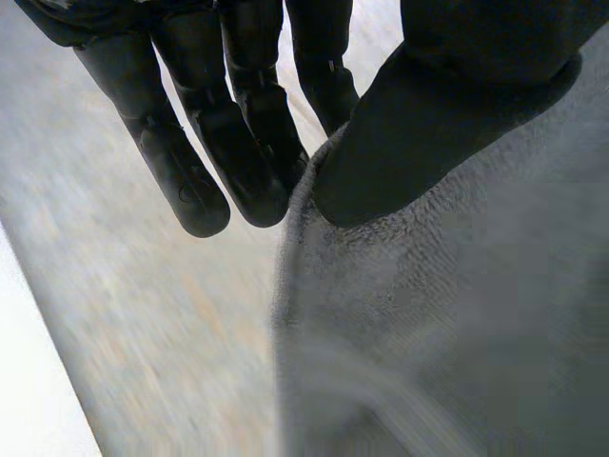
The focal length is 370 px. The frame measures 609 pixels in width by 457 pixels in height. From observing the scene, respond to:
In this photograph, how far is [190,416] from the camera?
1.719 ft

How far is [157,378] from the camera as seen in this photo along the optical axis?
0.55 meters

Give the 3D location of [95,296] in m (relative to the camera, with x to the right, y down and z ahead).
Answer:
(-0.331, 0.103, 0.586)

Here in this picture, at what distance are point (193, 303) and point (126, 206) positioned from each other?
204 millimetres

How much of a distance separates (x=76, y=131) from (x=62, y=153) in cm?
4.6

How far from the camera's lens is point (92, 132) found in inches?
25.97

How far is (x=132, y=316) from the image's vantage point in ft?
1.88

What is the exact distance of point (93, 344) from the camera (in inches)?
22.26

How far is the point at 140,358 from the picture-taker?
55.5 centimetres

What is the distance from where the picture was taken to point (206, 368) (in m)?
0.54

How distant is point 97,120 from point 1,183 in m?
0.20

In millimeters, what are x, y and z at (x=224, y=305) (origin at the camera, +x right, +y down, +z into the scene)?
(-125, 113, 574)

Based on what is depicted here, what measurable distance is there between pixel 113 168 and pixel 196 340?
0.33 m

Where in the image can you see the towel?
[456, 314]

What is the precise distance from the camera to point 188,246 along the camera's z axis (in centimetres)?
59.5
